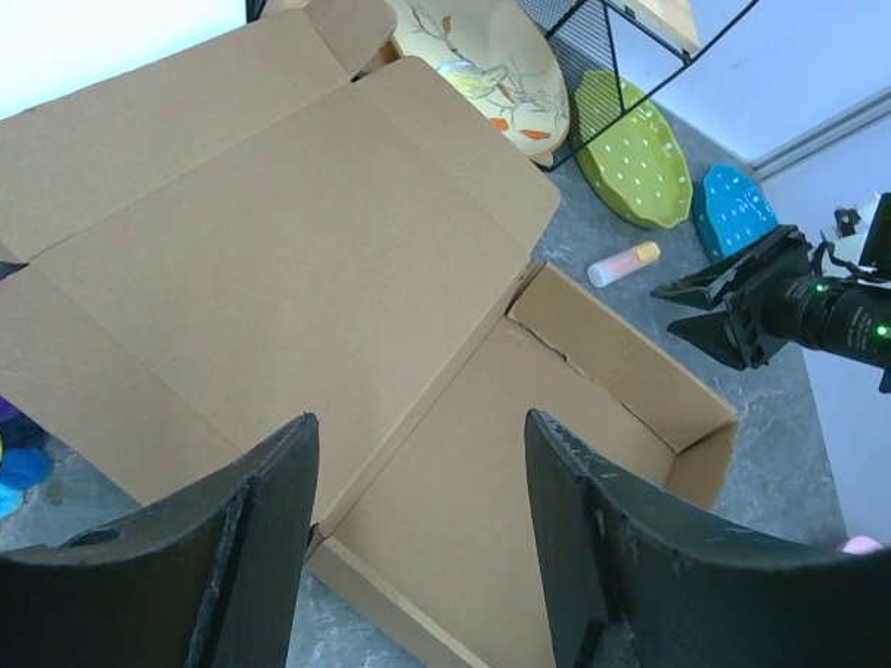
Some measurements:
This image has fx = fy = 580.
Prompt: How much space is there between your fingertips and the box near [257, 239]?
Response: Roughly 21.3 centimeters.

